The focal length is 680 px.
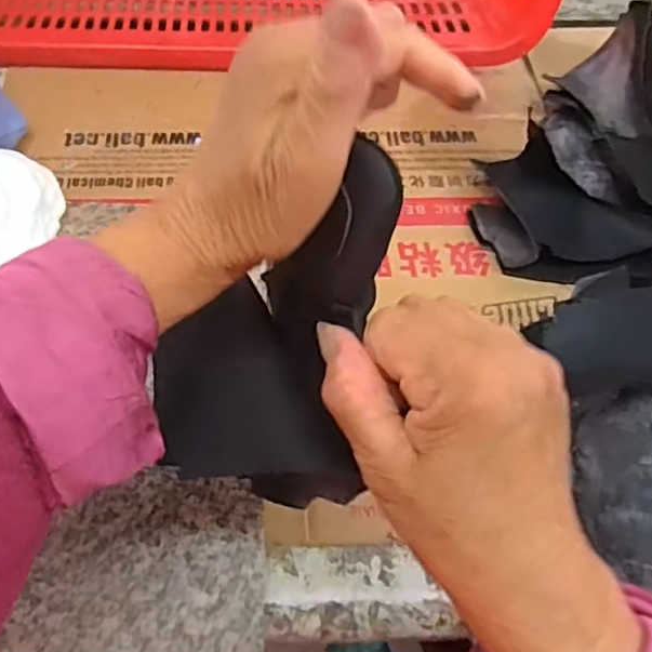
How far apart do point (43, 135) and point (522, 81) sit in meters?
0.426

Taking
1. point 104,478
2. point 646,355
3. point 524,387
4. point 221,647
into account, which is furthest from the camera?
point 646,355

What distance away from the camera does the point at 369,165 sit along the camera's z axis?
0.748 ft

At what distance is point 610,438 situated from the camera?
1.339ft

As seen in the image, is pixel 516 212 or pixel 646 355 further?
pixel 516 212

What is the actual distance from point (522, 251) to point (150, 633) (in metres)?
0.360

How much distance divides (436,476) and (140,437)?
113 mm

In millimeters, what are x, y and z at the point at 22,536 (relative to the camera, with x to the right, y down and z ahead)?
(-105, 73, 228)

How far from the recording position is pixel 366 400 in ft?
0.786

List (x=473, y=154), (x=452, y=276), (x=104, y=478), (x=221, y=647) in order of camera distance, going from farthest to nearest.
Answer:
(x=473, y=154) > (x=452, y=276) > (x=221, y=647) > (x=104, y=478)

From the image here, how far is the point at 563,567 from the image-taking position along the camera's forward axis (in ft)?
0.738

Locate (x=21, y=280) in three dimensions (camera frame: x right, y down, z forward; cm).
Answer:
(-10.5, -1.5, 22.0)

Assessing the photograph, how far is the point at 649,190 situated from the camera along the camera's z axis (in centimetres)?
56.1

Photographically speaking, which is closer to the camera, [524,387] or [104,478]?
[524,387]

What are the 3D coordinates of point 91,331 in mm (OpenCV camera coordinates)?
(-79, 2, 221)

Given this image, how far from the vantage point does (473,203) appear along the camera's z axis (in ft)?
1.806

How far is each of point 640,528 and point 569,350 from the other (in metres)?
0.099

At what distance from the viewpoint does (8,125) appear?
1.624ft

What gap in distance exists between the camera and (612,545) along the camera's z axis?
0.403 m

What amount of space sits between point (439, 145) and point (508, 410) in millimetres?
412

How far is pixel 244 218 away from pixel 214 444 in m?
0.117

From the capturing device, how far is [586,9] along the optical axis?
703mm

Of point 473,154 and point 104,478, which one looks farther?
point 473,154
